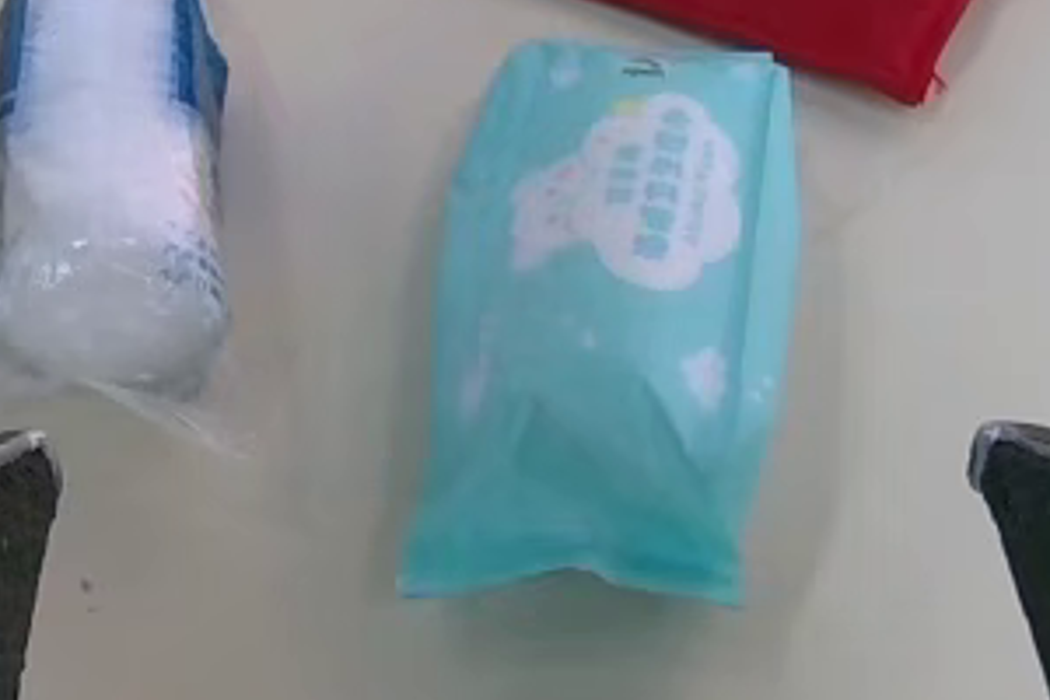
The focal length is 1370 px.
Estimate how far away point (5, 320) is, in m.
0.185
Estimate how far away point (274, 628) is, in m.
0.164
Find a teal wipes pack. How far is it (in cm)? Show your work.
Location: (621, 211)
Endpoints: (439, 305), (786, 350)
Apparent size = √((786 - 439)² + (350 - 305)²) = 350 px
Physical size ≈ 4.4 cm
Depth = focal length × physical size / apparent size = 1370 × 4.4 / 350 = 17.2 cm
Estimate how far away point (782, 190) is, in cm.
19.4
